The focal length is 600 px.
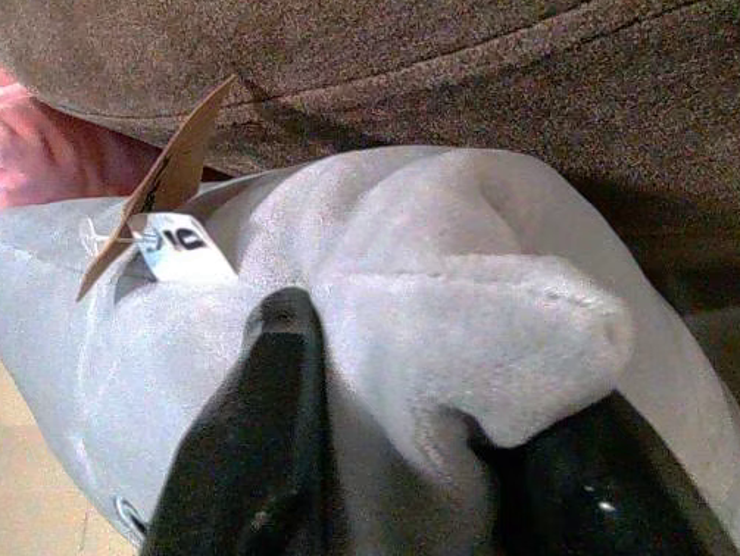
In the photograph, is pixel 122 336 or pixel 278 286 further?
pixel 122 336

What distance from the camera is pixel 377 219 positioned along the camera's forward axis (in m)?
0.095

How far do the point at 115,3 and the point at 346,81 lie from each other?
7.4 centimetres

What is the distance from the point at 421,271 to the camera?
0.068 meters

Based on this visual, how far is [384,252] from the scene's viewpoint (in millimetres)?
79

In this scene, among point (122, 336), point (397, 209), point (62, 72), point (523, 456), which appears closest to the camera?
point (523, 456)

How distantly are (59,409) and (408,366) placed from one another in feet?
0.493

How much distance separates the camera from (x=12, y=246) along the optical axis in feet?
0.781

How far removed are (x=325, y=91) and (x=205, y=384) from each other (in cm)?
6.6

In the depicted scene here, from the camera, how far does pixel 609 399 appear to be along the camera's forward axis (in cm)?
6.1

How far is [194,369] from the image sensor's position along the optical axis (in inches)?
4.56

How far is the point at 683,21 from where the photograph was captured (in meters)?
0.097

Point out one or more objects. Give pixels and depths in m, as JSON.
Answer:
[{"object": "paper tag", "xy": [165, 171], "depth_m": 0.143}]

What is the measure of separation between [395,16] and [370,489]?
8.5 cm

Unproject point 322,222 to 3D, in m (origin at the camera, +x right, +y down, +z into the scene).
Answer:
(-0.009, -0.010, 0.110)

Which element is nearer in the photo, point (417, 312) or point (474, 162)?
point (417, 312)

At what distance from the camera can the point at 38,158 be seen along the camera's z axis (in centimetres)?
27.6

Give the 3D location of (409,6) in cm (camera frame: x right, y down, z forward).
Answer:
(0.7, -5.0, 10.9)
